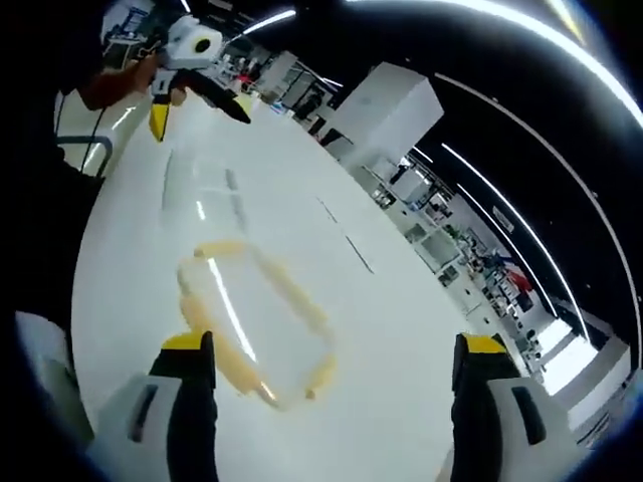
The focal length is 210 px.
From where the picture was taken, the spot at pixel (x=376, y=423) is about 21 centimetres away.
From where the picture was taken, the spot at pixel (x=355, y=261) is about 51 centimetres away.
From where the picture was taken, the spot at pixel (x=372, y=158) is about 316 centimetres away.
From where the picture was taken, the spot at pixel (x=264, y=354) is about 20 centimetres away.
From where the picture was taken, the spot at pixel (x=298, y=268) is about 35 centimetres away.
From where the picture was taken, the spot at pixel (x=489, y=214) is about 440 centimetres away.
